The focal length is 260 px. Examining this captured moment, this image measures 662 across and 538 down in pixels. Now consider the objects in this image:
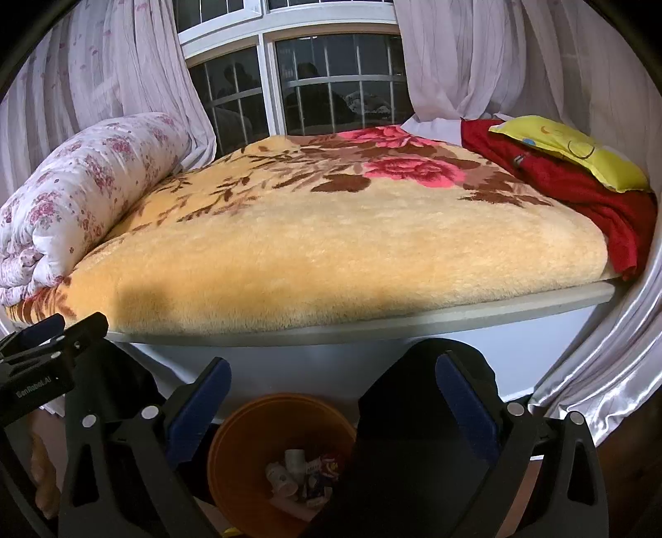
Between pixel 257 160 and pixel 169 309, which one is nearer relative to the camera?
pixel 169 309

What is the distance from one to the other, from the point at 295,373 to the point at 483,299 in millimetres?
252

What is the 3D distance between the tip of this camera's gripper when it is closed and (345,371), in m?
0.212

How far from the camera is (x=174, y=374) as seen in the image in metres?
0.350

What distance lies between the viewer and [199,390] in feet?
0.260

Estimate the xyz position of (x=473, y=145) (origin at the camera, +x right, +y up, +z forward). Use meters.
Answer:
(0.378, 0.385, 0.537)

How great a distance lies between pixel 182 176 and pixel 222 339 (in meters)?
0.642

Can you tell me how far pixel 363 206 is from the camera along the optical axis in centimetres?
28.3

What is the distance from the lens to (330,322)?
0.696 ft

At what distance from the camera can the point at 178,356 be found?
0.311 metres

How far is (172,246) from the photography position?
10.27 inches

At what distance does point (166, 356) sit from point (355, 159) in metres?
0.540

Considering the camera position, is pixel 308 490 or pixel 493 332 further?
pixel 308 490

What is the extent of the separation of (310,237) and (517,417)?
0.671 ft

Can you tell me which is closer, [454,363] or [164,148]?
[454,363]

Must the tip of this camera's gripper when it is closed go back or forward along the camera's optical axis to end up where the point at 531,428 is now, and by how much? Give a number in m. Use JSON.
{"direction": "back", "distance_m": 0.078}

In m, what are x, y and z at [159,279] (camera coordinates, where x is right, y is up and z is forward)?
(-0.180, 0.008, 0.221)

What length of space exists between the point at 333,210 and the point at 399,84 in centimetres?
78.3

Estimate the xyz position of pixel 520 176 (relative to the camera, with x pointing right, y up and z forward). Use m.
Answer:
(0.416, 0.245, 0.415)

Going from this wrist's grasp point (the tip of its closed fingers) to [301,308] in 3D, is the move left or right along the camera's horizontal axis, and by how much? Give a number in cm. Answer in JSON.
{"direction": "left", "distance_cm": 2.6}

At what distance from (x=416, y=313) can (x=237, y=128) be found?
943mm

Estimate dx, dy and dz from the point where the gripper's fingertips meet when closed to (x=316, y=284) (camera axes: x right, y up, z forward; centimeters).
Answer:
(-1.4, 3.9, 7.1)

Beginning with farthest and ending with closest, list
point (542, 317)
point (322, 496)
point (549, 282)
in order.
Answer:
point (322, 496) → point (542, 317) → point (549, 282)

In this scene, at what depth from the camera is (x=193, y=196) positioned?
1.447 ft

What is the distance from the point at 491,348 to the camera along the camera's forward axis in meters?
0.280

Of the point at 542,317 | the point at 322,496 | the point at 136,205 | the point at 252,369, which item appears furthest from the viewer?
the point at 136,205

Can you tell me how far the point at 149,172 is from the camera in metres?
0.491
